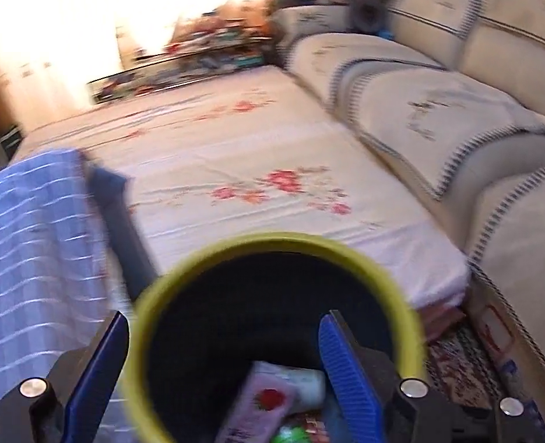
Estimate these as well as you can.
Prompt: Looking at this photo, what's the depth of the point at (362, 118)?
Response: Roughly 1.25m

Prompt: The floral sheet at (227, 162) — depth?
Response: Roughly 1.37m

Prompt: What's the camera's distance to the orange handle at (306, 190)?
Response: The camera can't see the orange handle from here.

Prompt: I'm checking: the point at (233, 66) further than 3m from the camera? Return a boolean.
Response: False

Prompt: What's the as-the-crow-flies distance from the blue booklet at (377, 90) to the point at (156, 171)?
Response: This image doesn't seem to have a blue booklet in it.

